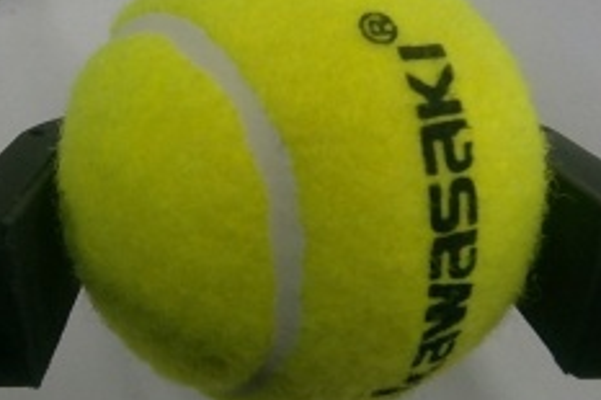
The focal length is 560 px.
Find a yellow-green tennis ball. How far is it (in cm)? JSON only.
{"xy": [300, 179], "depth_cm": 6.0}
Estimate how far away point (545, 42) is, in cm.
14.9
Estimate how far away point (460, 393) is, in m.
0.140
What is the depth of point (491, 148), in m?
0.064
